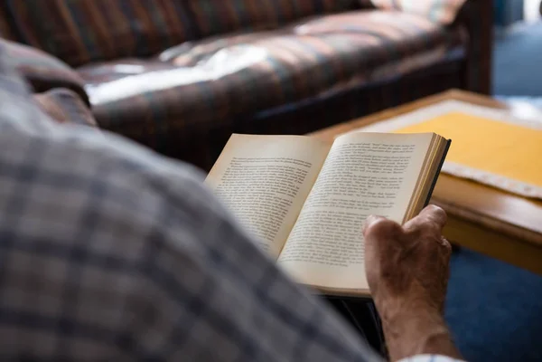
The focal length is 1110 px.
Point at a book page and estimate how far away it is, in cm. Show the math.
Location: (350, 204)
Endpoints: (300, 280), (401, 135)
Apparent size = √((401 - 300)² + (280 - 135)²) = 177 px
Actual size ≈ 19.9 cm
Distance from the camera = focal length · actual size / apparent size = 1110 · 19.9 / 177 = 124.8 cm
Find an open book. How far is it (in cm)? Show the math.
Location: (325, 195)
Endpoints: (231, 208), (435, 179)
Apparent size = √((435 - 231)² + (208 - 179)²) = 206 px
Actual size ≈ 23.8 cm
Distance from the camera = focal length · actual size / apparent size = 1110 · 23.8 / 206 = 128.2 cm
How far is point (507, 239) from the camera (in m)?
1.557
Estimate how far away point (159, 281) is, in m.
0.740
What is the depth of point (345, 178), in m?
1.289
